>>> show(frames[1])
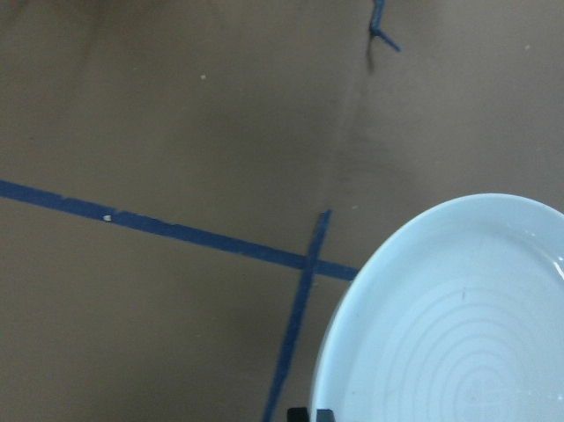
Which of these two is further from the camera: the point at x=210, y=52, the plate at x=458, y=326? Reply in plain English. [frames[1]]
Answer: Comparing the point at x=210, y=52 with the plate at x=458, y=326, the object at greater depth is the point at x=210, y=52.
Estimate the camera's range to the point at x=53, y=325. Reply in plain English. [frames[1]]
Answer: The depth at the point at x=53, y=325 is 249 millimetres.
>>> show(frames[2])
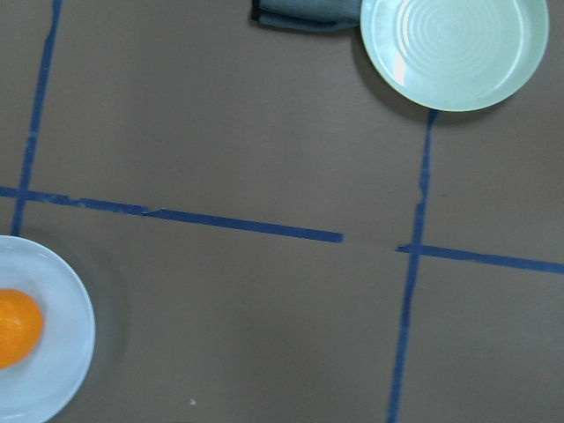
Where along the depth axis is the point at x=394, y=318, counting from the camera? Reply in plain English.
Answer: The range from the camera to the point at x=394, y=318 is 401 millimetres.
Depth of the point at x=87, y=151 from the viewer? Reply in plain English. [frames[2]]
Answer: From where the picture was taken, the point at x=87, y=151 is about 411 millimetres away.
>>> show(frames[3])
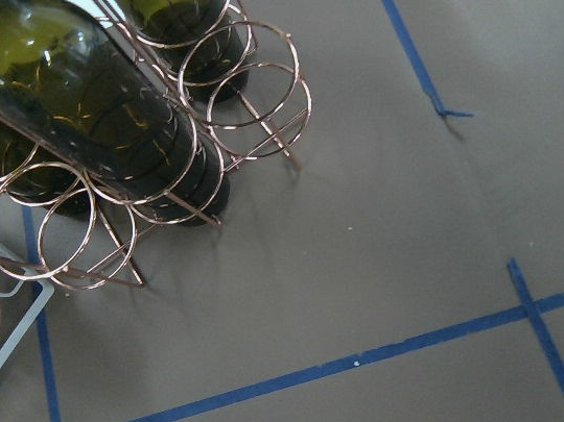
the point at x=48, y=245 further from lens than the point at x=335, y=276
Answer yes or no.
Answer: Yes
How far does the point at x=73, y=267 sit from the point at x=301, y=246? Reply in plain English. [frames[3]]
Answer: The point at x=301, y=246 and the point at x=73, y=267 are 214 millimetres apart.
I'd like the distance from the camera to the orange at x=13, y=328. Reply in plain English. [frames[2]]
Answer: The orange at x=13, y=328 is at a depth of 360 millimetres.
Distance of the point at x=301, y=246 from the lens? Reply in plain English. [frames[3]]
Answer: The camera is separated from the point at x=301, y=246 by 412 millimetres.
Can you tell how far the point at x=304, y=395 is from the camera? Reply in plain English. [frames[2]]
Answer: The estimated depth of the point at x=304, y=395 from the camera is 396 millimetres.
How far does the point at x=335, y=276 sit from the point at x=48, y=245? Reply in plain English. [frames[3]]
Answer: Measured point to point, the point at x=48, y=245 and the point at x=335, y=276 are 274 millimetres apart.
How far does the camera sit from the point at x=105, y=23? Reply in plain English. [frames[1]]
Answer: From where the picture was taken, the point at x=105, y=23 is about 266 millimetres away.
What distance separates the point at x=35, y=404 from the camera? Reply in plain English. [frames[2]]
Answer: Seen from the camera, the point at x=35, y=404 lies at a depth of 390 millimetres.
